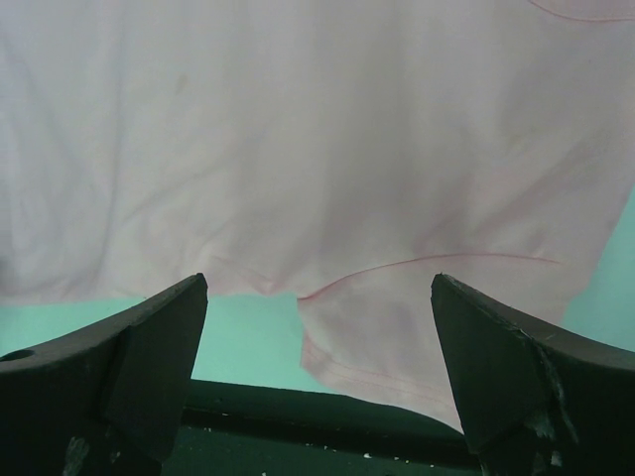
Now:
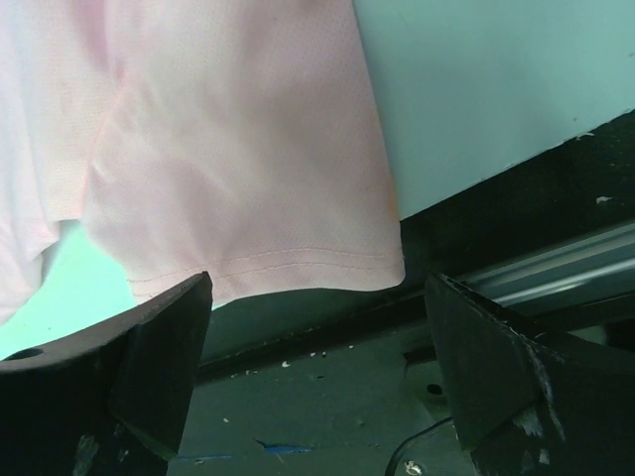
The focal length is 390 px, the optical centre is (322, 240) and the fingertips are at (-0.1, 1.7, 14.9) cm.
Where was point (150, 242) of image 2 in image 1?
[363, 346]
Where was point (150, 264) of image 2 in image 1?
[357, 359]
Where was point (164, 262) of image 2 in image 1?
[367, 363]
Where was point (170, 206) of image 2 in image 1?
[385, 329]
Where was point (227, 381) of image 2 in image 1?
[298, 446]
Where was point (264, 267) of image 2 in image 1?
[421, 395]
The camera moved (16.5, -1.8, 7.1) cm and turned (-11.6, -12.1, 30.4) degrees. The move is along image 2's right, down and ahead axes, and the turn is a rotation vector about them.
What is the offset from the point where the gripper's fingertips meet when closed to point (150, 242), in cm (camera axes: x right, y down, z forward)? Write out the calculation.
In image 1: (363, 346)
Lens distortion: small
Without the rotation = (363, 346) rotated by (11.6, 12.1, -30.4) degrees = (473, 214)
Disparity in x = 473 - 150 = 323 px
Pixels from centre = 473 - 322 = 151 px
Depth = (focal length * move right - pixels from centre * move ahead) / disparity = (390 * 16.5 - 151 * 7.1) / 323 = (6435 - 1072.1) / 323 = 5362.9 / 323 = 16.6 cm
Right of the camera = (x - centre x) * depth / focal length = (150 - 322) * 16.6 / 390 = -7.3 cm
Down from the camera = (y - centre y) * depth / focal length = (242 - 240) * 16.6 / 390 = 0.1 cm
Offset = (right, down, depth) - fingertips = (-7.3, 0.1, 16.6) - (-0.1, 1.7, 14.9) = (-7.2, -1.6, 1.7) cm
Between the fingers? no
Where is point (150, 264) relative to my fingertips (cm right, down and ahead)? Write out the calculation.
In image 1: (357, 359)
Lens distortion: small
Without the rotation = (357, 359) rotated by (11.6, 12.1, -30.4) degrees = (474, 228)
Disparity in x = 474 - 150 = 324 px
Pixels from centre = 474 - 322 = 152 px
Depth = (focal length * move right - pixels from centre * move ahead) / disparity = (390 * 16.5 - 152 * 7.1) / 324 = (6435 - 1079.2) / 324 = 5355.8 / 324 = 16.5 cm
Right of the camera = (x - centre x) * depth / focal length = (150 - 322) * 16.5 / 390 = -7.3 cm
Down from the camera = (y - centre y) * depth / focal length = (264 - 240) * 16.5 / 390 = 1.0 cm
Offset = (right, down, depth) - fingertips = (-7.3, 1.0, 16.5) - (-0.1, 1.7, 14.9) = (-7.2, -0.7, 1.6) cm
Between the fingers? no
